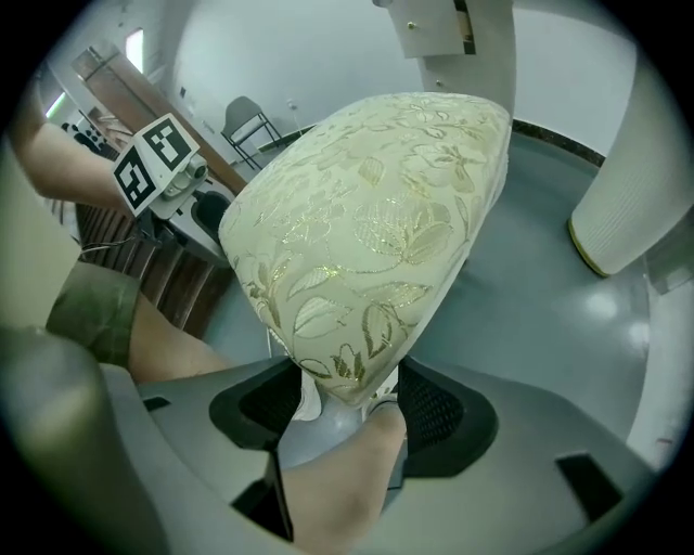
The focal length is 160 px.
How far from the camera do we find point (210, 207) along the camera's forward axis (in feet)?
0.575

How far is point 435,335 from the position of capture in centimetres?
42.0

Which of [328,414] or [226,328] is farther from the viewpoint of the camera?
[226,328]

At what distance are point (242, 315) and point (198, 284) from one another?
361 mm

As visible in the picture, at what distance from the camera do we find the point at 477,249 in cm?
46.2

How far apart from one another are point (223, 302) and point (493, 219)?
133.4cm

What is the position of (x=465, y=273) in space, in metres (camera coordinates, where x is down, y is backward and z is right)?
(-0.013, -0.449, 0.366)

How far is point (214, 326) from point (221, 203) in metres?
0.904

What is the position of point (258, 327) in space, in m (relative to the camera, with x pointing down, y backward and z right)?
(0.215, -0.640, -0.386)

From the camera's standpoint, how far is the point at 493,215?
481 millimetres

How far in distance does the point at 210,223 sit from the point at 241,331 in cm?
66.4

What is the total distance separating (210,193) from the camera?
0.168 metres

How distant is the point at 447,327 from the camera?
0.416 metres

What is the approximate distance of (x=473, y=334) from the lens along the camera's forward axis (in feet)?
1.256

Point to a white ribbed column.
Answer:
[630, 205]

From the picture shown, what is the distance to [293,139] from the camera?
67.24 inches
